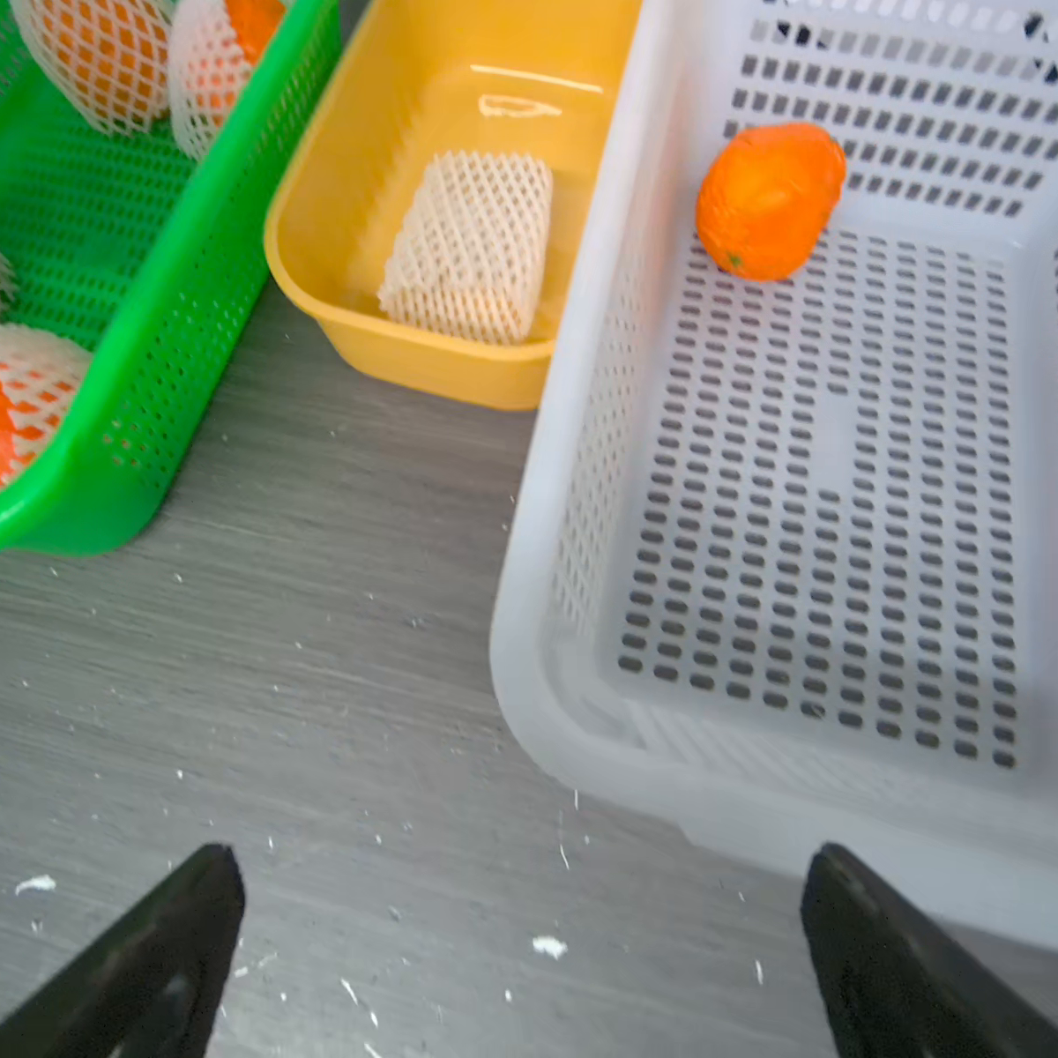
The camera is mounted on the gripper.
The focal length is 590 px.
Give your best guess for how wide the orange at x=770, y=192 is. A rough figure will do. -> The orange at x=770, y=192 is approximately 60 millimeters in width.
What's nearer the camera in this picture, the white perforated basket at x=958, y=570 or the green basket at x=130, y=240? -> When the white perforated basket at x=958, y=570 and the green basket at x=130, y=240 are compared by distance to the camera, the closer is the white perforated basket.
